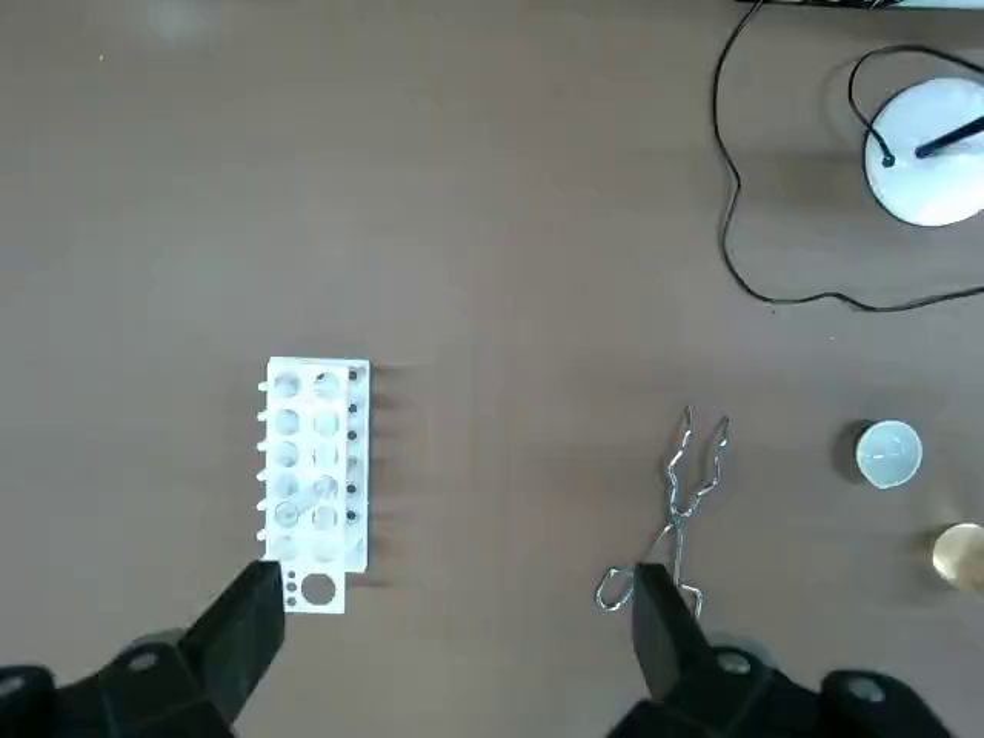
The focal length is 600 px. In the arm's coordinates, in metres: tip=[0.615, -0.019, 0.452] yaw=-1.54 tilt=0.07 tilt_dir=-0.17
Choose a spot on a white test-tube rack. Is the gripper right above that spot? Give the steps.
White test-tube rack: at (314, 477)
Going straight down, the gripper lands at: (488, 402)
Offset right in the picture ~ -0.150 m
Offset up in the picture ~ -0.056 m
Picture right, in the arm's axes = (cos(yaw), sin(yaw)) = (cos(-1.54), sin(-1.54)) = (0.031, -1.000)
Picture up, in the arm's axes = (-sin(yaw), cos(yaw)) = (1.000, 0.031)
Move = offset right * picture right + offset up * picture up = -0.150 * (0.031, -1.000) + (-0.056) * (1.000, 0.031) = (-0.061, 0.148) m
New position = tip + move = (0.615, -0.019) + (-0.061, 0.148) = (0.554, 0.129) m
Distance to move = sqrt((-0.061)**2 + 0.148**2) = 0.160 m
Lined up (within 0.02 m)? 0.160 >= 0.02, so no
